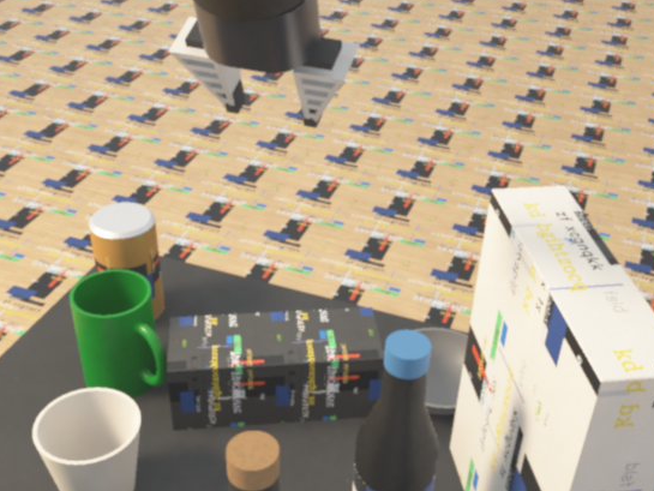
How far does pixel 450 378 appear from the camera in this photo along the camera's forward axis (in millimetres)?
866

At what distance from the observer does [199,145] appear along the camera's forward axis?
8.872ft

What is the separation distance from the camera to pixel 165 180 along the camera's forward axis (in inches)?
99.25

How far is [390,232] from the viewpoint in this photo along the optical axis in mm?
2328

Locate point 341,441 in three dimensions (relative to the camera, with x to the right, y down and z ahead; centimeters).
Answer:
(1.3, 18.3, 79.7)

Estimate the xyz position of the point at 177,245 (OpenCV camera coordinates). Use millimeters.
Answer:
(-391, 1, 2248)

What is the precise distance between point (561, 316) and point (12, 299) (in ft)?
5.79

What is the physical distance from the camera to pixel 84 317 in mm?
782

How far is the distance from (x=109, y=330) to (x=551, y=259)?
417 millimetres

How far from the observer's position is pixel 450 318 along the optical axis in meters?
2.03

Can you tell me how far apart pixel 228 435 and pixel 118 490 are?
124mm

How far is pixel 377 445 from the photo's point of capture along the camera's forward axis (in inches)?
23.23

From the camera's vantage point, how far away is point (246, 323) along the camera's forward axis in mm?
817

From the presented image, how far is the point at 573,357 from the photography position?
1.651ft

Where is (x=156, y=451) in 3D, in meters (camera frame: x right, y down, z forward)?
(-0.156, 0.189, 0.781)
